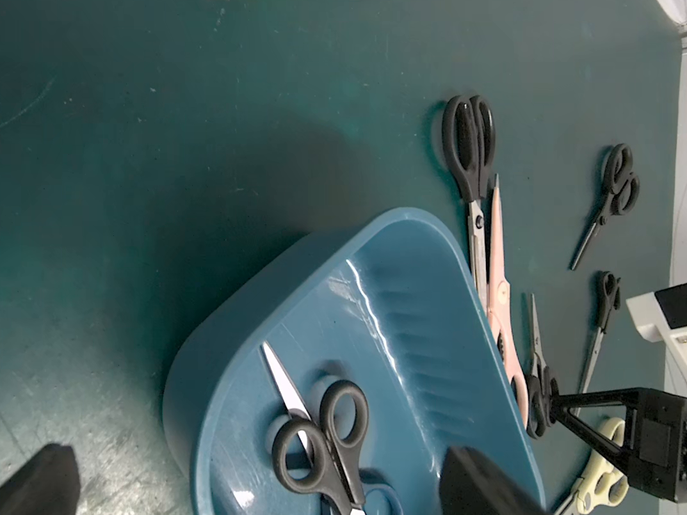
depth check: the spot at pixel [258, 210] vs the spot at pixel [106, 362], which is farther
The spot at pixel [258, 210], it's more distant.
Tell me the distance between the camera and the spot at pixel [593, 444].
About 16.2 in.
how far the spot at pixel [47, 282] from the spot at pixel [353, 402]
Close to 6.6 in.
